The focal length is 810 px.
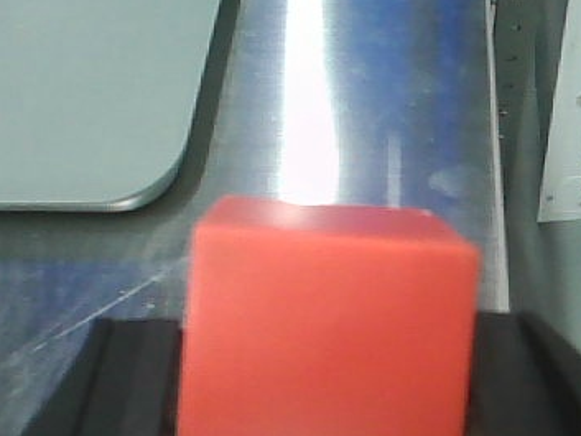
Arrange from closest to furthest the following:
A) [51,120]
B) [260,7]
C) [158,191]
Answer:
1. [158,191]
2. [51,120]
3. [260,7]

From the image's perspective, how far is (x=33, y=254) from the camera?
0.35 meters

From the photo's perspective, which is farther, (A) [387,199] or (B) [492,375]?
(A) [387,199]

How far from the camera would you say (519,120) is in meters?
1.00

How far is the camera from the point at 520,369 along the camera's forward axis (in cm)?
10.2

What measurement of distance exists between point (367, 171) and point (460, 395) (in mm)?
255

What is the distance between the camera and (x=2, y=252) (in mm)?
349

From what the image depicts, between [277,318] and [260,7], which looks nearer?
[277,318]

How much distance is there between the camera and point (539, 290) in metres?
1.16

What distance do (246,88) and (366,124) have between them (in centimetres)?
6.2

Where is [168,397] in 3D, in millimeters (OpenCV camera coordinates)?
(-14, 21, 98)

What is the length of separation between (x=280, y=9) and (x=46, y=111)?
0.13m

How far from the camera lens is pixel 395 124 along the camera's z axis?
36.1 cm

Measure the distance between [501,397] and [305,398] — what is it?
23mm

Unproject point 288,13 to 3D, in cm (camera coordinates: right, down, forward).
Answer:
(-0.1, -10.4, 41.0)

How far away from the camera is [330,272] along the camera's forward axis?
0.309 ft

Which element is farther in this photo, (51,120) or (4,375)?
(51,120)

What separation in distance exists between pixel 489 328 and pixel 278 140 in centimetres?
25.9

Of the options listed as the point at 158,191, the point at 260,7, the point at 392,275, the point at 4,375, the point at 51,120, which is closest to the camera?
the point at 392,275

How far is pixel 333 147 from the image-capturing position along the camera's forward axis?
0.36 meters

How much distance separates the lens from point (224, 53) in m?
0.40

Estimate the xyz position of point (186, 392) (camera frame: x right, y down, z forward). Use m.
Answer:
(-0.012, 0.020, 0.097)

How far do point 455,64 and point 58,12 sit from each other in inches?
8.08
